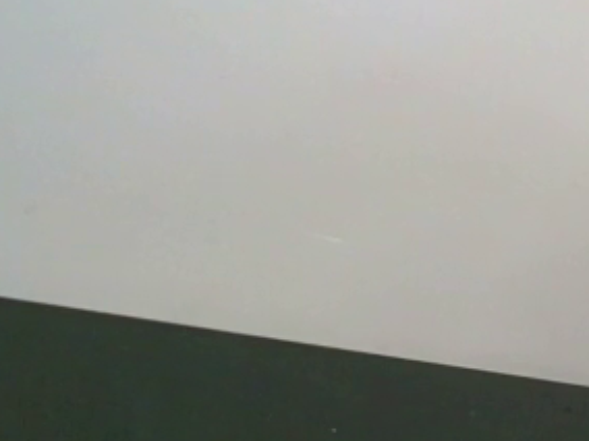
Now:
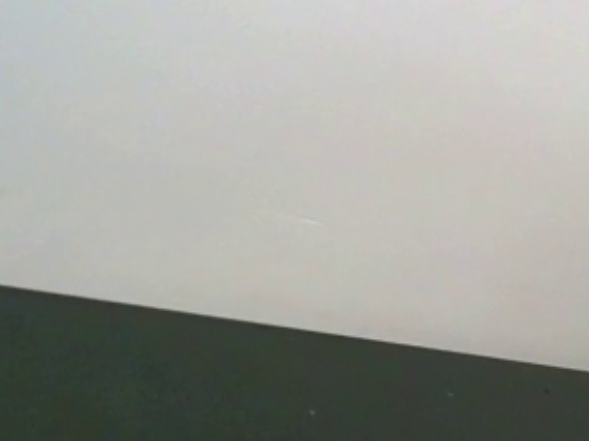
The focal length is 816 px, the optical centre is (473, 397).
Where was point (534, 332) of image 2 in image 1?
[555, 350]
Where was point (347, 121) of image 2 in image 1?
[372, 140]
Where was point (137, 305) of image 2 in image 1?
[161, 322]
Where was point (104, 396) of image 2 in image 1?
[128, 413]
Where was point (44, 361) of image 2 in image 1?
[69, 378]
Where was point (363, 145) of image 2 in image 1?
[388, 164]
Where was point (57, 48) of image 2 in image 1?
[87, 68]
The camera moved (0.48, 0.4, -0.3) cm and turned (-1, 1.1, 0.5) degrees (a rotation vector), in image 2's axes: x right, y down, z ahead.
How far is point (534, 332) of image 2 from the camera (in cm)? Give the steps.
Match in image 1: (555, 350)
Lens distortion: small
With the camera's turn undone = (555, 350) rotated by (1, -1.1, -0.5) degrees = (539, 335)
Parallax in x = 539 - 534 = 5 px, too small to triangulate
Estimated depth ≈ 79.3 cm
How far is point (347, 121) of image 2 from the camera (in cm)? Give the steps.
Match in image 1: (372, 140)
Lens distortion: small
With the camera's turn undone = (372, 140) rotated by (1, -1.1, -0.5) degrees = (353, 125)
Parallax in x = 353 - 347 = 6 px, too small to triangulate
Estimated depth ≈ 58.1 cm
